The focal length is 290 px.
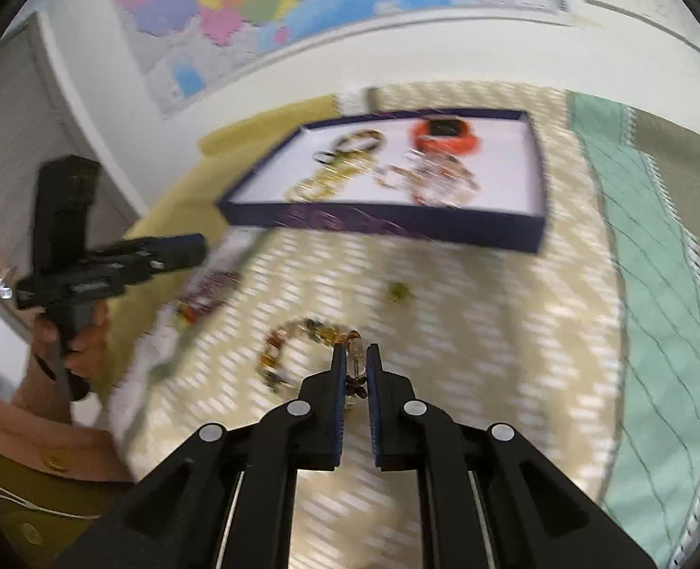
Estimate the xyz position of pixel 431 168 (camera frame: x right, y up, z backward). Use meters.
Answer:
(0.068, 0.097, -0.218)

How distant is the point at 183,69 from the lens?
0.437m

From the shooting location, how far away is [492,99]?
278mm

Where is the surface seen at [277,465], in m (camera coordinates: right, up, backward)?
(-0.018, -0.044, -0.058)

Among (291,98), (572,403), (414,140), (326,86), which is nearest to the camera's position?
(572,403)

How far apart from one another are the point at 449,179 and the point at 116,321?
38.2 centimetres

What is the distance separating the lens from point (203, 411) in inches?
6.07

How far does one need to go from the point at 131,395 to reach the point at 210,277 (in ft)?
0.438

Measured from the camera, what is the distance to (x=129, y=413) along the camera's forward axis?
0.164 metres

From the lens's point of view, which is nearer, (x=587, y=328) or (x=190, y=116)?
(x=587, y=328)

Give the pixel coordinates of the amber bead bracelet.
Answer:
[301,349]

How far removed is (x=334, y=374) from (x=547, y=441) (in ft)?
0.335

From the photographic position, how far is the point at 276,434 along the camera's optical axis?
0.068m

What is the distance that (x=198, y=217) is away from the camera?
334 millimetres

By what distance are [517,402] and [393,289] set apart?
97 mm

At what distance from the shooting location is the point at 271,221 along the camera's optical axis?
0.820ft

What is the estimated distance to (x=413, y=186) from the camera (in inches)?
8.77

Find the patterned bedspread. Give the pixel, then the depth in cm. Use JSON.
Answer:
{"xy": [491, 335], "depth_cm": 13.4}

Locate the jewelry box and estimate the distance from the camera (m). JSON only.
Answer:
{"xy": [539, 224], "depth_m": 0.133}

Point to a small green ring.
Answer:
[400,291]

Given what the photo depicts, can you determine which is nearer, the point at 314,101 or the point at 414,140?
the point at 414,140
